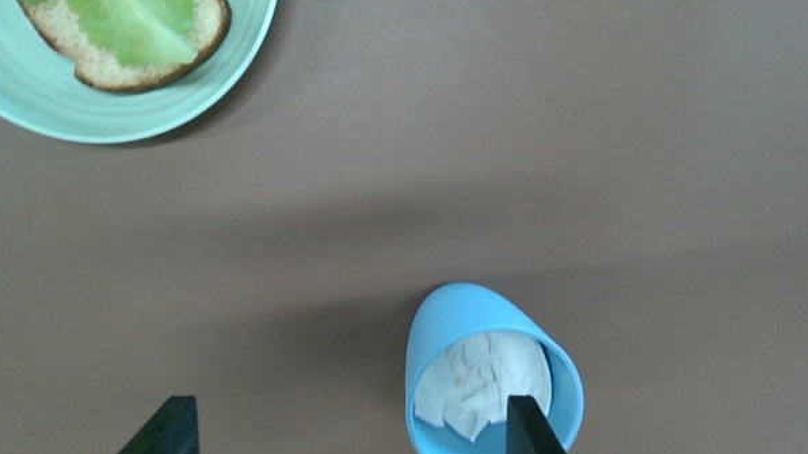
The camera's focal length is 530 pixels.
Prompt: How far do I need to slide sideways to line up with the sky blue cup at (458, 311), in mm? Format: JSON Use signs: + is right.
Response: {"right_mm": 47}

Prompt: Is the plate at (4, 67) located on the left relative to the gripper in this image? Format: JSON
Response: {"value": true}

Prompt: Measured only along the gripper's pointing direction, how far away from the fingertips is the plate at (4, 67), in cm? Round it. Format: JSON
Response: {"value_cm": 13}

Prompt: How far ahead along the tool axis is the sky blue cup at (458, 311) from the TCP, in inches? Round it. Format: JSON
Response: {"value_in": 4}

